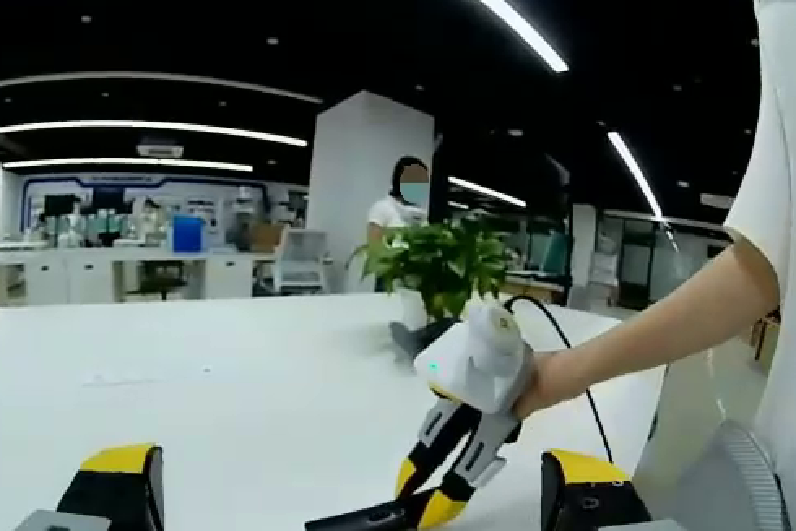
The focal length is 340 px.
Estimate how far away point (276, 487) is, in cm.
29.7
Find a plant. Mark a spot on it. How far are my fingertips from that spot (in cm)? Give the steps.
Where the fingertips would meet: at (350, 414), depth ≈ 12.4 cm
Plant: at (445, 262), depth ≈ 70.4 cm
Forward = object depth - fingertip depth = 70.4 - 12.4 = 58.0 cm
Right of the fingertips ≈ 18.9 cm
Down from the fingertips ≈ -9.1 cm
Total distance = √(forward² + right² + down²) = √(58.0² + 18.9² + (-9.1)²) = 61.7 cm
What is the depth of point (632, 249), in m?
3.860
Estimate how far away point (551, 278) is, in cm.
162.6
